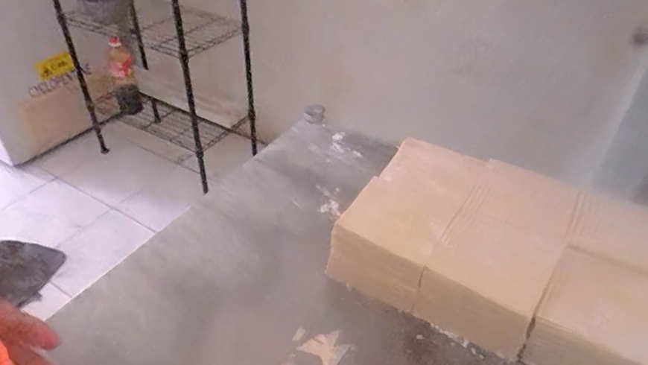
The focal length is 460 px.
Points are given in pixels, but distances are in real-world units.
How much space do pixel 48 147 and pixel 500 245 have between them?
1.790m

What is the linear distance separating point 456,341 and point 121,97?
1.539 meters

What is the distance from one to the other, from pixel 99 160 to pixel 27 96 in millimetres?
318

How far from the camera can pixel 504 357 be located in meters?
0.339

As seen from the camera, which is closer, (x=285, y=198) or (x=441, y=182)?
(x=441, y=182)

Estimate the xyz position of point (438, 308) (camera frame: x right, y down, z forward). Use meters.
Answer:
(0.087, 0.095, 0.351)

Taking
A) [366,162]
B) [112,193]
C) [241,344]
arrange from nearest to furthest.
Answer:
[241,344], [366,162], [112,193]

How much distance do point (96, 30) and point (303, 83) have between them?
0.671m

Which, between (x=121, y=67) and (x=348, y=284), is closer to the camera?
(x=348, y=284)

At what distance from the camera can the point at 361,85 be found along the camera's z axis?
4.605ft

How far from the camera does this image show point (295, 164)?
50.1 centimetres

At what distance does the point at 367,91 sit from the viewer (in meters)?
1.387

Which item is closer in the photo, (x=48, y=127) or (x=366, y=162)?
(x=366, y=162)

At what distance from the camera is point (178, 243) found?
0.406 m

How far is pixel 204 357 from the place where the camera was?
0.334 meters

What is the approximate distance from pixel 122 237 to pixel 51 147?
47.8 cm

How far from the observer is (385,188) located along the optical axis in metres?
0.402

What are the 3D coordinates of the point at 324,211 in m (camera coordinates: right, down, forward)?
(0.000, 0.029, 0.454)

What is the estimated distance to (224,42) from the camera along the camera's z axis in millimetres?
1476

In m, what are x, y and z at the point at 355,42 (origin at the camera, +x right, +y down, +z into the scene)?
(0.094, -0.418, 1.378)

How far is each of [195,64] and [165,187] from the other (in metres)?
0.500

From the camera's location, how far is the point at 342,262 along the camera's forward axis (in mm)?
380

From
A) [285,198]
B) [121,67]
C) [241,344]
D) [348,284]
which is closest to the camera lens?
[241,344]
